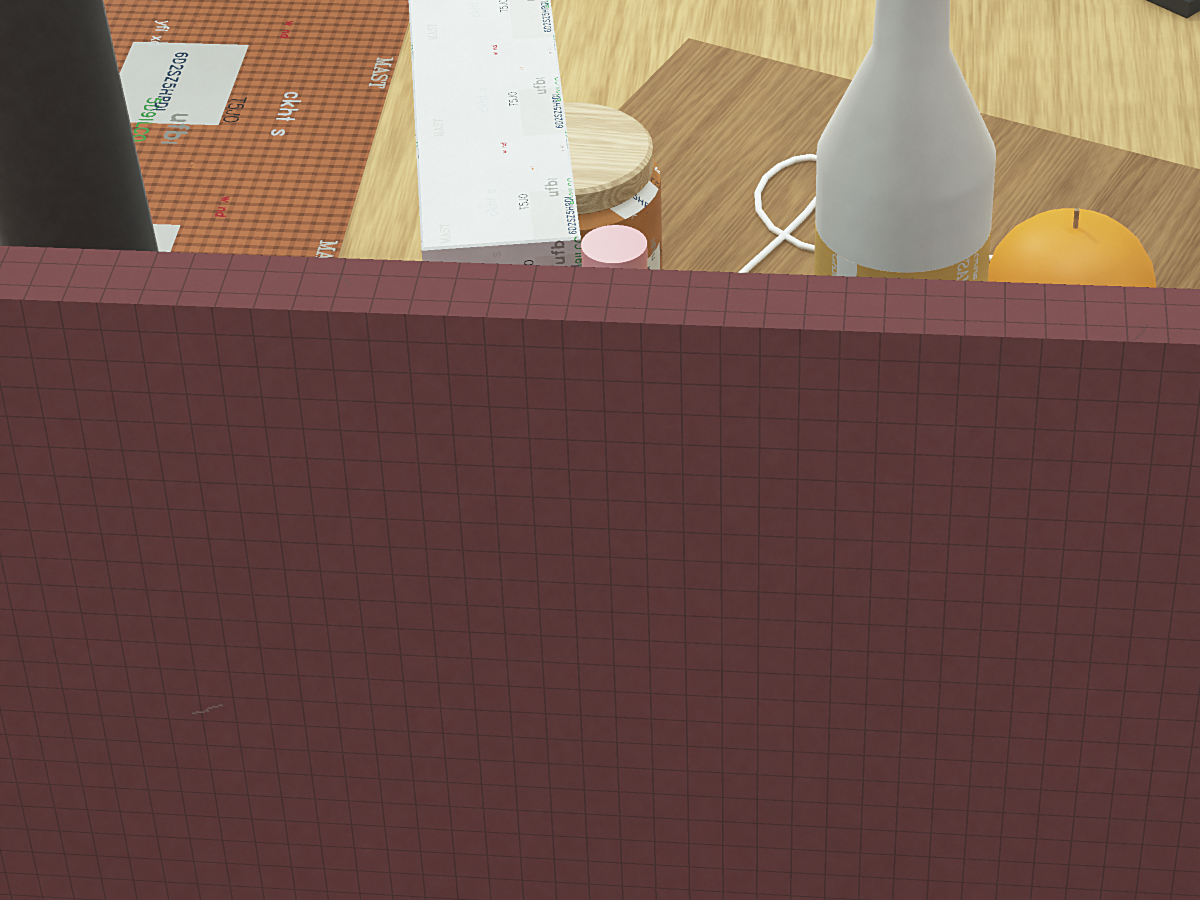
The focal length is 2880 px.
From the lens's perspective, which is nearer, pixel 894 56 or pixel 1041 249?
pixel 894 56

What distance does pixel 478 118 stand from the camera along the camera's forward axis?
1070 mm

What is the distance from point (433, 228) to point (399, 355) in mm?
386

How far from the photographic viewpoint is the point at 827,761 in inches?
27.54

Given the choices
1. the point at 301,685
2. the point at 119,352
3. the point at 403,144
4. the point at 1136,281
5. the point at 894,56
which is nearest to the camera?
the point at 119,352

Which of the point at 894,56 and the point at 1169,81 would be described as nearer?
the point at 894,56

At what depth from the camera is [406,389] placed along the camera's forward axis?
0.640 m

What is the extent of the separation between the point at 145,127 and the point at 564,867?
2.140 m

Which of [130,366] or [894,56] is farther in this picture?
[894,56]

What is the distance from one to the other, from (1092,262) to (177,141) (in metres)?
1.562

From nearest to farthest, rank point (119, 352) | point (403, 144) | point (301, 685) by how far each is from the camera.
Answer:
point (119, 352)
point (301, 685)
point (403, 144)

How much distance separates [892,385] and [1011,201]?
917 mm

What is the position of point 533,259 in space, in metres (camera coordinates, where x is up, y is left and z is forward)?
(0.067, 0.023, 1.012)

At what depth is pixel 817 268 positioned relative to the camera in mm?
1255

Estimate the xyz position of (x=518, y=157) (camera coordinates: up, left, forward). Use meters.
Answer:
(0.106, 0.030, 1.049)

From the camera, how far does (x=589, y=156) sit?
138.3cm

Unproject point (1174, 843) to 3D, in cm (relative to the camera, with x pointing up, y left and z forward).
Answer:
(-9.6, -14.1, 70.5)

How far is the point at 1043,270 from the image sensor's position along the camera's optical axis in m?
1.358

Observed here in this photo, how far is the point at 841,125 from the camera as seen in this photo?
1208 mm

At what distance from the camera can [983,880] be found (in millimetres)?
720

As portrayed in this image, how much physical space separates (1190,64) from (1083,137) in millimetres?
100

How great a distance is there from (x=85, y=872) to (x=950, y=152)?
572mm

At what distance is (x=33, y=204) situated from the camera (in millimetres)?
953
